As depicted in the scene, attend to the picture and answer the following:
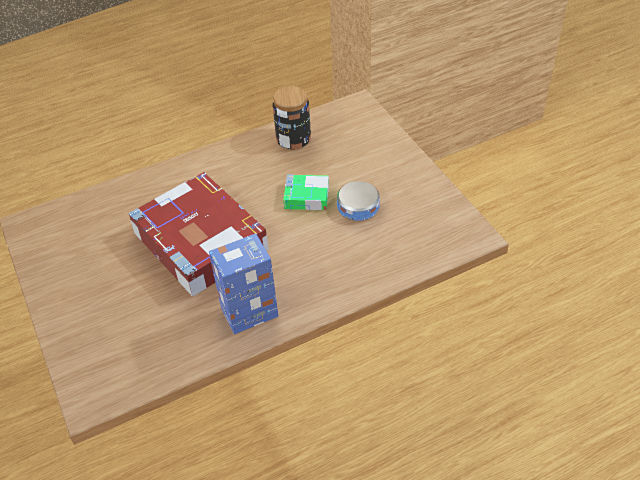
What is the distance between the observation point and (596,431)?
2164mm

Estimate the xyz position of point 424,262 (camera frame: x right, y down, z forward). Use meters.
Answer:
(0.197, 0.042, 1.499)

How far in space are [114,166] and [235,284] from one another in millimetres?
1799

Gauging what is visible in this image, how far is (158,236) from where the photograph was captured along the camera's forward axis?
4.888 ft

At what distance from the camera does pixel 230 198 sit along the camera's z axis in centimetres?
155.0

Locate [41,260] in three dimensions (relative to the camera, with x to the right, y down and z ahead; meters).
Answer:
(-0.539, 0.040, 1.541)

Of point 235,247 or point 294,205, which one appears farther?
point 294,205

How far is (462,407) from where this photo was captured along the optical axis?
2230 mm

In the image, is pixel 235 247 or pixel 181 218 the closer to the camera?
pixel 235 247

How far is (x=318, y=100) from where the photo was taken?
10.431ft

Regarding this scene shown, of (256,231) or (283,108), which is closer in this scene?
(256,231)

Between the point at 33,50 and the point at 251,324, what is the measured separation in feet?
8.440

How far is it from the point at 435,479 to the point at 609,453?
0.473 meters

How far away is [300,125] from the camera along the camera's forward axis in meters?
1.679

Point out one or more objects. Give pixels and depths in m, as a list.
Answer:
- can (358, 201): 1.565 m

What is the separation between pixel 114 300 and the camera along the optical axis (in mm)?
1468

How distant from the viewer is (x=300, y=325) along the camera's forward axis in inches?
55.62

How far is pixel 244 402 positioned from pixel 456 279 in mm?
781
